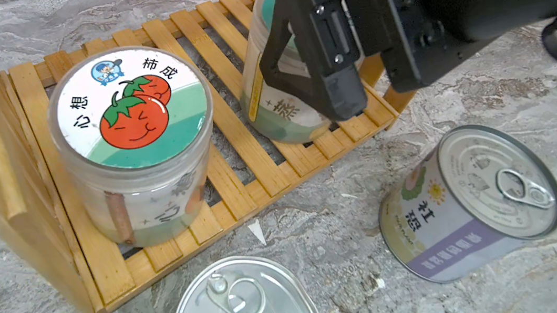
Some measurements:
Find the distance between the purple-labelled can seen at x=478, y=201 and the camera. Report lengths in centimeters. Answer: 20.6 cm
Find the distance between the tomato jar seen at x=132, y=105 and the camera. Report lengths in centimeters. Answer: 18.0 cm
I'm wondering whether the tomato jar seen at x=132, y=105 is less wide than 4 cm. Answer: no
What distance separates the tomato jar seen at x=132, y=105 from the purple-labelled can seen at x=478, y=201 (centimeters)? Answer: 20.3 cm
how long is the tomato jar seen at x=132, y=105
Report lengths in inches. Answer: 4.3 in
